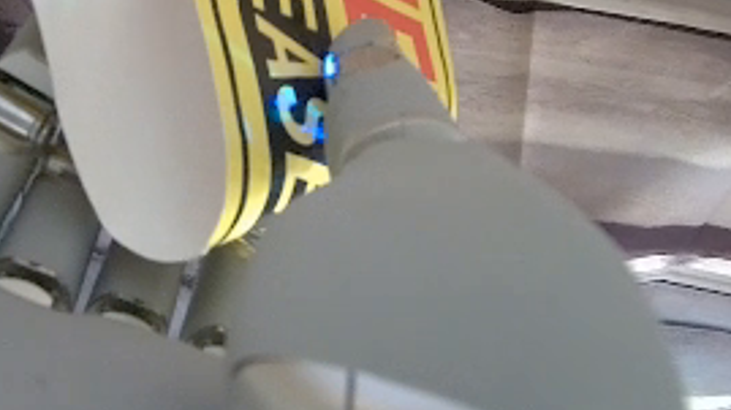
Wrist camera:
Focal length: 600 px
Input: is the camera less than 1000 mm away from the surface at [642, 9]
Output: Yes
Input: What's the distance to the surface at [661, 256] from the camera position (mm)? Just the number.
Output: 664
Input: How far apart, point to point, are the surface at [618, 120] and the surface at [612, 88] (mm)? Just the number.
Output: 27
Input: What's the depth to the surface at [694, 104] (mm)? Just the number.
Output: 616
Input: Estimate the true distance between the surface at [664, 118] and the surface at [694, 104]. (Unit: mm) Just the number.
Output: 30
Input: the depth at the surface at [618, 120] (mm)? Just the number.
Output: 594
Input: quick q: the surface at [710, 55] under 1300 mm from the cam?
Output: Yes
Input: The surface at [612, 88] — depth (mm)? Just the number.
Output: 593
